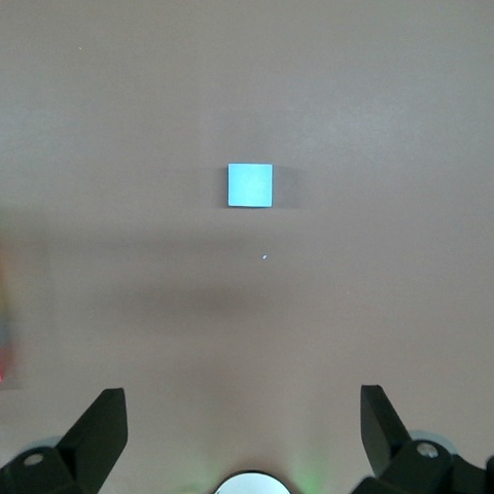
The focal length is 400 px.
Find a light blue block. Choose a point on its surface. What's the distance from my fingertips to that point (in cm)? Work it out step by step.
Where the fingertips would meet: at (243, 393), depth ~ 16.4 cm
Light blue block: at (250, 179), depth ~ 55.3 cm
Forward = object depth - fingertip depth = 55.3 - 16.4 = 38.9 cm
Right of the fingertips ~ -1.6 cm
Down from the fingertips ~ -15.5 cm
Straight-line distance = sqrt(forward**2 + right**2 + down**2) = sqrt(38.9**2 + (-1.6)**2 + (-15.5)**2) = 41.9 cm
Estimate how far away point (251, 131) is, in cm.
59.7
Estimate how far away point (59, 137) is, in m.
0.60
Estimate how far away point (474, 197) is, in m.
0.61
